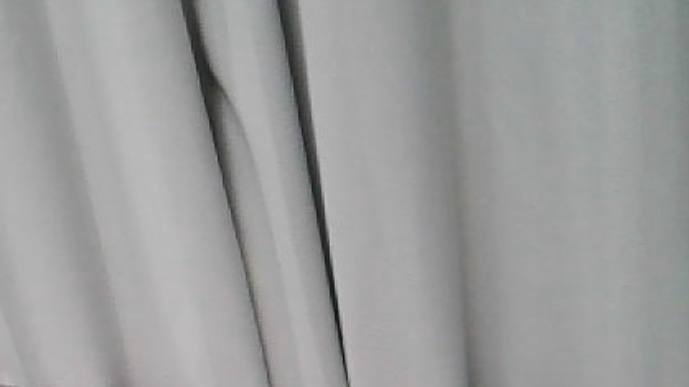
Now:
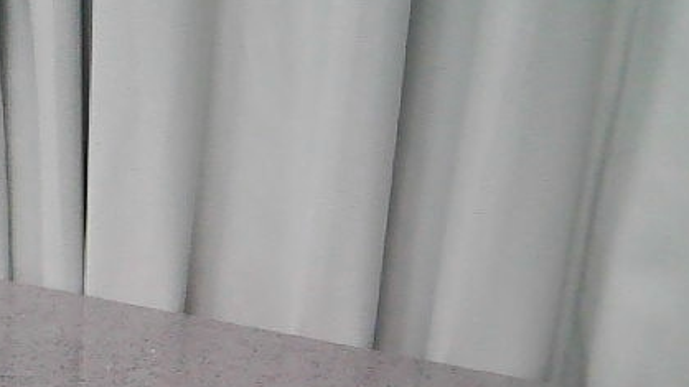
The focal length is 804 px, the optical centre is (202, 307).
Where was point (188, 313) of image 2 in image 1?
out of view
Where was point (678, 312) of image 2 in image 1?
out of view
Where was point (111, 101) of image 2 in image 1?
[350, 221]
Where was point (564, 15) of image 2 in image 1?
out of view
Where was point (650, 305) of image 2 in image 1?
out of view
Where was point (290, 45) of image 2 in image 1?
[553, 120]
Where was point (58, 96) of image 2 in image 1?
[293, 225]
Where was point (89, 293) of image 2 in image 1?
out of view
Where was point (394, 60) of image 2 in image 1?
out of view
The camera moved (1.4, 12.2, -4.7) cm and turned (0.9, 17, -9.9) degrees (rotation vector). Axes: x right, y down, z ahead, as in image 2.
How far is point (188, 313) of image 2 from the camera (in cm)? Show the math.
In image 1: out of view, so can't triangulate
Depth: about 73.6 cm
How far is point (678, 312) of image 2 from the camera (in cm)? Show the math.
In image 1: out of view, so can't triangulate
Depth: about 61.9 cm
